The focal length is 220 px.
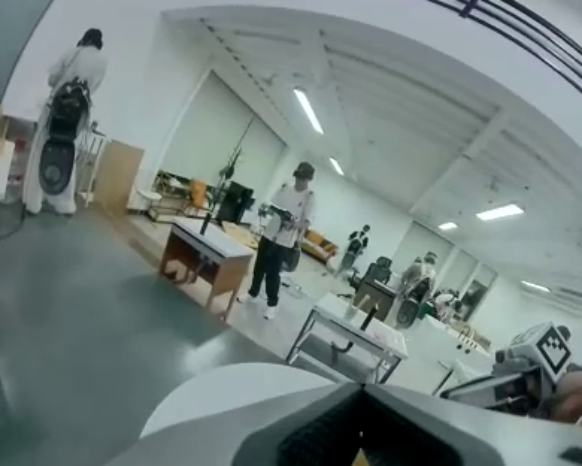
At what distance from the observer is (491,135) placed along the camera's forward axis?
1492mm

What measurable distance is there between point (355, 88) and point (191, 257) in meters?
2.67

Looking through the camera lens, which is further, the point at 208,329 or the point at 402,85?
the point at 402,85

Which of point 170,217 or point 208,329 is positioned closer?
point 208,329

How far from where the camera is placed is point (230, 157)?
5123mm

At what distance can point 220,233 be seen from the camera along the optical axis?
6.485 feet

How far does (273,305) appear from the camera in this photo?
8.597ft

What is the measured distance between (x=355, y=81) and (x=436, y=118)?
1051 millimetres

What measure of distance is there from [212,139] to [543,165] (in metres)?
5.16

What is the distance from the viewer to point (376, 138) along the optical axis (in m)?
3.61

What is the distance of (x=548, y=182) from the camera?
4.812 ft

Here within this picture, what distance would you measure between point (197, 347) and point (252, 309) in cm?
124.2

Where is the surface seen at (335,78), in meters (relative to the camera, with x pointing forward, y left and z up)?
(2.705, -0.445, 2.005)

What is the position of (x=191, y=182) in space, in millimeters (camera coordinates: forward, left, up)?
(4395, 1873, 959)

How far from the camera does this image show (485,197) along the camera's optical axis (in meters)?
2.80

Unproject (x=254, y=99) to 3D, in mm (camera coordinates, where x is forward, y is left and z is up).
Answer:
(4587, 839, 2714)

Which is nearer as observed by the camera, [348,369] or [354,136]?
[348,369]

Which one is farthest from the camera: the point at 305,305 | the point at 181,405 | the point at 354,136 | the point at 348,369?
the point at 354,136

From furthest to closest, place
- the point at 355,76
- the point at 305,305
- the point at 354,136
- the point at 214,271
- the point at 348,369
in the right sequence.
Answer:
the point at 354,136 → the point at 305,305 → the point at 355,76 → the point at 214,271 → the point at 348,369

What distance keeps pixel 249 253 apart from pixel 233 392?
155.4 centimetres

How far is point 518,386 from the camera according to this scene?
124 mm

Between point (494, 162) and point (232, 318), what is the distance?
342.6 centimetres

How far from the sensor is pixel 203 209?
4568 mm
